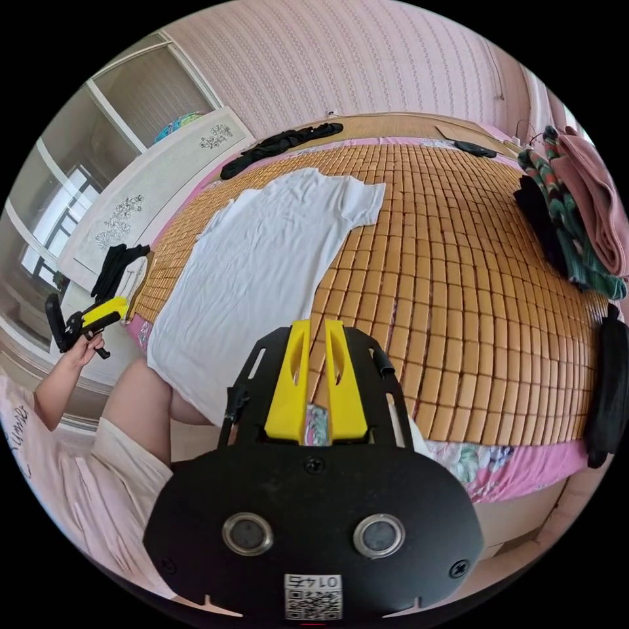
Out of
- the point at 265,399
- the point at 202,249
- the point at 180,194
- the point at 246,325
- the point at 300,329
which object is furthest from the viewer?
the point at 180,194

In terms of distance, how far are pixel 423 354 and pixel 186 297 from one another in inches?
19.27

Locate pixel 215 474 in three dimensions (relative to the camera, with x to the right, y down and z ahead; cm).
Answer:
(-2.9, 4.5, 3.8)

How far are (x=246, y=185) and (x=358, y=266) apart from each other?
0.666 metres

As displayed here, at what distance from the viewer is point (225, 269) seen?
364 mm

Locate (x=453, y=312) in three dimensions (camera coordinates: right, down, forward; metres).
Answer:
(0.173, -0.011, 0.190)

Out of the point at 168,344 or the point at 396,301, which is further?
the point at 168,344

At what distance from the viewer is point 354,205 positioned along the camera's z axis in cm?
31.8

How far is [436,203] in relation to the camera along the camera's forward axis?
269 millimetres

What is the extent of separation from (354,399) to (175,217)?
1.323 meters

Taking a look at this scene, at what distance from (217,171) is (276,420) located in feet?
5.302

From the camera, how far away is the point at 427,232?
0.811ft

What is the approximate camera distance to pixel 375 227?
0.283 meters

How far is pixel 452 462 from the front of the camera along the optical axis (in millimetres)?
129

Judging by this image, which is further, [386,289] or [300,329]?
[386,289]

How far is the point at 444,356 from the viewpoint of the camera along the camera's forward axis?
0.178 metres

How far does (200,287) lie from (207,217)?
0.406 metres

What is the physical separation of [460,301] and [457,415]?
0.138m

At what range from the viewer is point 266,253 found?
34.2 cm

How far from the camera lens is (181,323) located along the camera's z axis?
13.91 inches

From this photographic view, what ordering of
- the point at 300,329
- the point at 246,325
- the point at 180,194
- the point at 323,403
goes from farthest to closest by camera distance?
the point at 180,194
the point at 246,325
the point at 323,403
the point at 300,329

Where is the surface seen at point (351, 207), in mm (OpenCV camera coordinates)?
(73, -224, 317)
